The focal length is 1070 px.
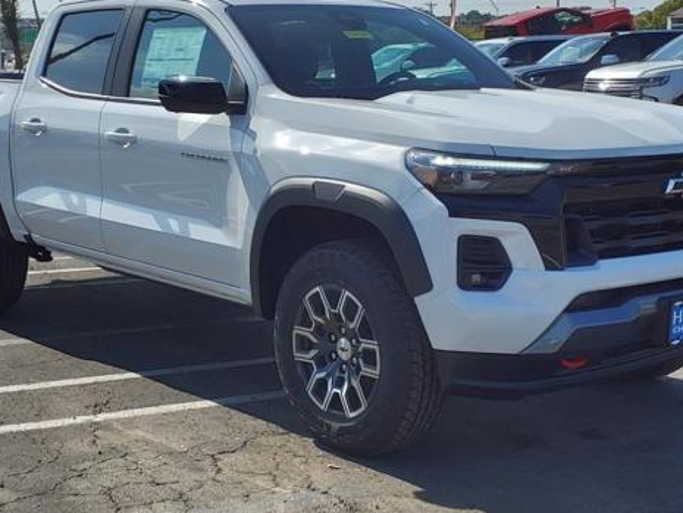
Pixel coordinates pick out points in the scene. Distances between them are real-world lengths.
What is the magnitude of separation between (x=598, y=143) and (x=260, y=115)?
149 centimetres

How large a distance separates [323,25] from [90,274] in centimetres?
382

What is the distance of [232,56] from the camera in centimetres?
490

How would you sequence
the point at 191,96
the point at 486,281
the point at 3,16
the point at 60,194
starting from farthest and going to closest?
the point at 3,16, the point at 60,194, the point at 191,96, the point at 486,281

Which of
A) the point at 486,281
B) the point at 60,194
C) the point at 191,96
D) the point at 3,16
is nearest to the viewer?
the point at 486,281

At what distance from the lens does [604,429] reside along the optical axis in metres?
4.88

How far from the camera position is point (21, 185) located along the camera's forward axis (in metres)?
6.12

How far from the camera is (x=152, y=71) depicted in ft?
17.8

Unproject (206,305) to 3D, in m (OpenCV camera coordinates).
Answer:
(-0.92, 0.33, 7.26)

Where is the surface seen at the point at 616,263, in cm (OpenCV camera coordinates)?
(101, 3, 395)

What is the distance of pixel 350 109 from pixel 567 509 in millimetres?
1757

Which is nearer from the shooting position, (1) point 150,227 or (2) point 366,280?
(2) point 366,280

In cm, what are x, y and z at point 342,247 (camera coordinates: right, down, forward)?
(1, -4, 431)

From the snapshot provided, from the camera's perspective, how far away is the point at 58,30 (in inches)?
246

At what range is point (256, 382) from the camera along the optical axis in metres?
5.53

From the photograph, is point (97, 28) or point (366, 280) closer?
point (366, 280)

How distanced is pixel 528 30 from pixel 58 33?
28066 mm

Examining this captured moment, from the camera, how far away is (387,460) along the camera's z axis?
4417mm

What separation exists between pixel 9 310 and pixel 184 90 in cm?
305

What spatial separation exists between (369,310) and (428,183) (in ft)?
1.84

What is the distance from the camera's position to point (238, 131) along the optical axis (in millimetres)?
4723

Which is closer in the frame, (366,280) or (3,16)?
(366,280)

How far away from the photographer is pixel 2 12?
58089mm
